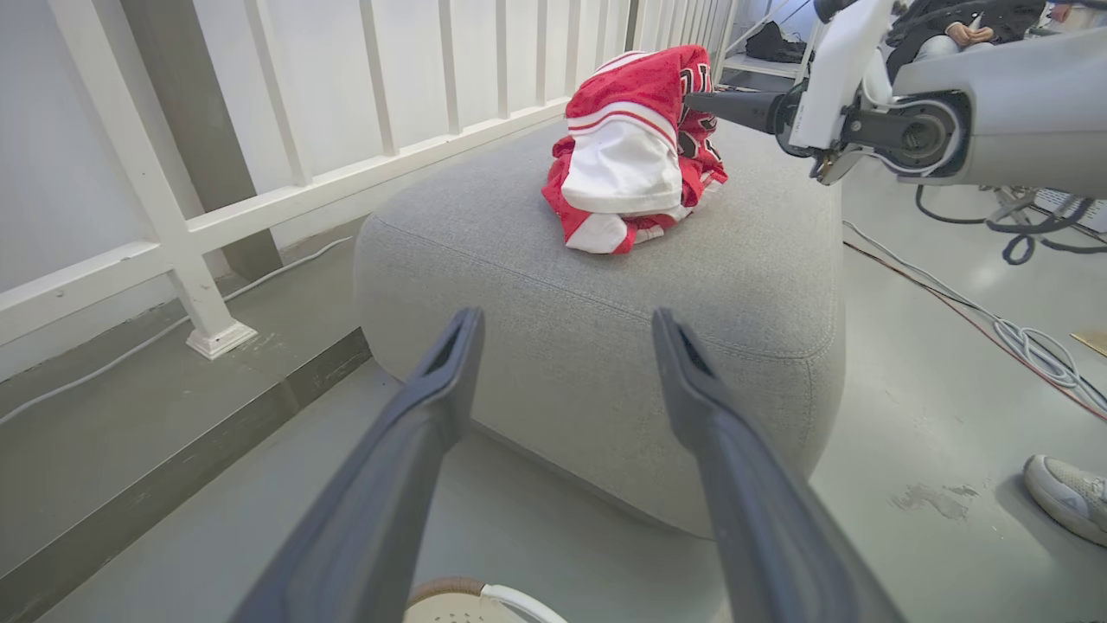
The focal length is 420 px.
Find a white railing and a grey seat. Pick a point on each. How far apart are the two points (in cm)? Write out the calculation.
White railing: at (675, 22), depth ≈ 208.6 cm
Grey seat: at (459, 245), depth ≈ 42.3 cm
Difference in the image plane ≈ 150.8 cm
Depth difference = 208.6 - 42.3 = 166.3 cm
Straight-line distance = √(difference in the image plane² + depth difference²) = √(150.8² + 166.3²) = 224.5 cm
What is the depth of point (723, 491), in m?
0.069
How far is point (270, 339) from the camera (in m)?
0.636
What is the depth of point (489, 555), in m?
0.483
